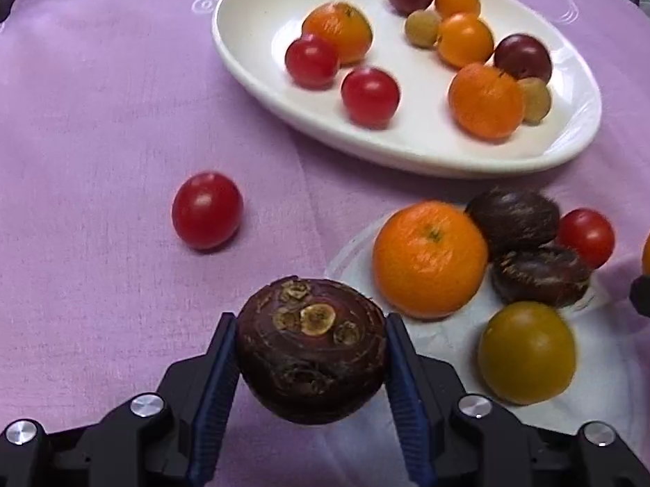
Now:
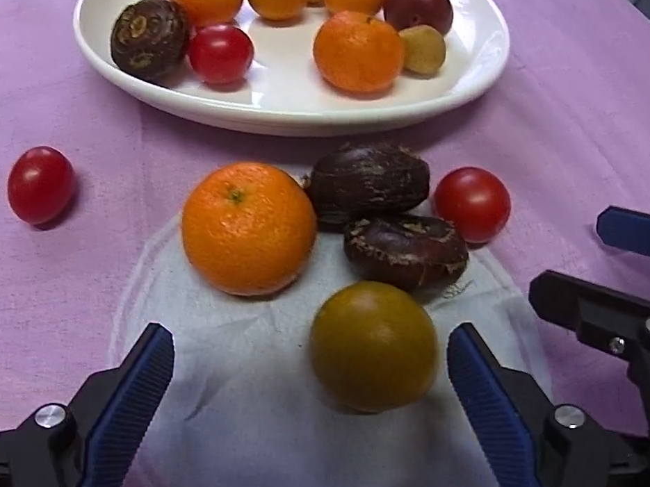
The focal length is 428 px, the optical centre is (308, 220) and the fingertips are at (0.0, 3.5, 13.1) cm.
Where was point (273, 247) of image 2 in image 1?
[465, 278]
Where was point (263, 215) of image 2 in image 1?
[459, 252]
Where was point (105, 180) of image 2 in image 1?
[269, 208]
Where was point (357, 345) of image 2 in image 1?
[520, 352]
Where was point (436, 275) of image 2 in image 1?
[568, 292]
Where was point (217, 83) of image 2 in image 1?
[370, 122]
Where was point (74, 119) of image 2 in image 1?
[216, 142]
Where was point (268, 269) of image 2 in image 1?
[459, 296]
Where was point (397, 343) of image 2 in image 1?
[551, 348]
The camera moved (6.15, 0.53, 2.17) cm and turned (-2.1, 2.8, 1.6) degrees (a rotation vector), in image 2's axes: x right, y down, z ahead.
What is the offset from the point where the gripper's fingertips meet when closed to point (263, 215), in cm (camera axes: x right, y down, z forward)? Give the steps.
Same point in image 1: (459, 252)
Lens distortion: small
Without the rotation = (459, 252) rotated by (2.1, -2.8, -1.6) degrees = (436, 232)
Shift in x = 436 - 263 = 173 px
Pixels from centre = 436 - 308 = 128 px
Depth = (focal length · move right - pixels from centre · move ahead) / shift = (428 · 6.15 - 128 · 2.17) / 173 = (2632.2 - 277.76) / 173 = 2354.44 / 173 = 13.6 cm
Right of the camera = (x - centre x) · depth / focal length = (263 - 308) · 13.6 / 428 = -1.4 cm
Down from the camera = (y - centre y) · depth / focal length = (215 - 220) · 13.6 / 428 = -0.2 cm
Offset = (right, down, depth) - fingertips = (-1.4, -0.2, 13.6) - (0.0, 3.5, 13.1) = (-1.4, -3.7, 0.5) cm
If I closed now, would that point be between the fingertips? no
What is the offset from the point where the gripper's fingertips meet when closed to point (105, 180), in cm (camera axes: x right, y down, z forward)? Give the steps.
Same point in image 1: (269, 208)
Lens distortion: too large to triangulate
Depth ≈ 17.4 cm
Right of the camera ≈ -9.0 cm
Down from the camera ≈ -1.8 cm
Offset = (right, down, depth) - fingertips = (-9.0, -1.8, 17.4) - (0.0, 3.5, 13.1) = (-9.0, -5.3, 4.3) cm
If I closed now, would that point be between the fingertips? no
